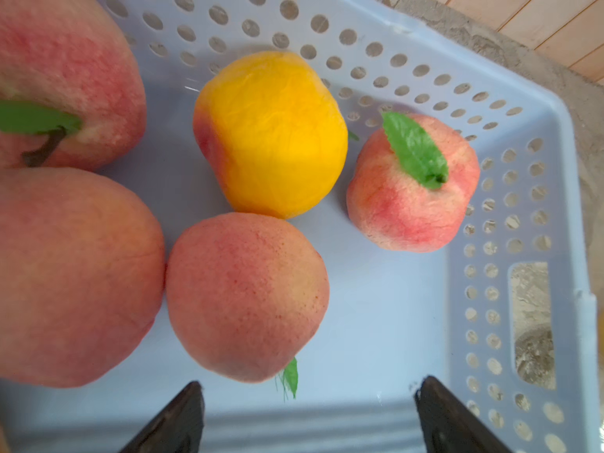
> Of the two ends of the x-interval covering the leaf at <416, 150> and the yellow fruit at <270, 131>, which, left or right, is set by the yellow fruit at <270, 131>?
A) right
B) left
B)
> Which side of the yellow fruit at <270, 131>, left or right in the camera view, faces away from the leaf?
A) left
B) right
A)
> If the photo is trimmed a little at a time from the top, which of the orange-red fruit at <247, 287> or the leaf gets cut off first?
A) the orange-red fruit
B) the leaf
B)
